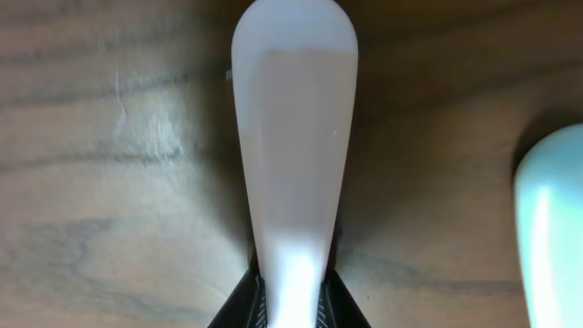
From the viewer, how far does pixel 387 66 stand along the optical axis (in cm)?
6.6

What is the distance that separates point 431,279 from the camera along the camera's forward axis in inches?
3.79

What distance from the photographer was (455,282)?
0.317ft

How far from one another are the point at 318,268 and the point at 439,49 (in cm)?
5.7

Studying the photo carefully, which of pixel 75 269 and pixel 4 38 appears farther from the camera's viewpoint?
pixel 75 269

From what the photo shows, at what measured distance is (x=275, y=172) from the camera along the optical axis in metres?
0.07

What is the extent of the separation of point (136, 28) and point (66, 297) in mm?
86

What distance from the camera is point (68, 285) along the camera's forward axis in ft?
0.32

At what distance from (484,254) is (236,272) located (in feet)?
0.22

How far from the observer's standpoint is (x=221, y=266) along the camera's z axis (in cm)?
9.4

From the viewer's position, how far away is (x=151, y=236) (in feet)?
0.29

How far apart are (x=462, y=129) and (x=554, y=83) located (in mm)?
19

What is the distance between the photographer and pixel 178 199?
8.3 cm

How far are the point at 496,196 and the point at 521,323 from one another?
0.180 feet

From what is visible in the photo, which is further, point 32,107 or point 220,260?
point 220,260

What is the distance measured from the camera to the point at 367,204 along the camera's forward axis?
0.08m

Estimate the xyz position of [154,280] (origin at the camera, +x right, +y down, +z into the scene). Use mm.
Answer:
(-40, 34, 97)

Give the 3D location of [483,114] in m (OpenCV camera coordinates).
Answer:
(0.040, -0.010, 0.071)

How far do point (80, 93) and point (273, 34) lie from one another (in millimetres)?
42

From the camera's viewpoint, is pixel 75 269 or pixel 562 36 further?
pixel 75 269

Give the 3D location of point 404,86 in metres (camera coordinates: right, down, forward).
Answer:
(0.022, -0.015, 0.068)
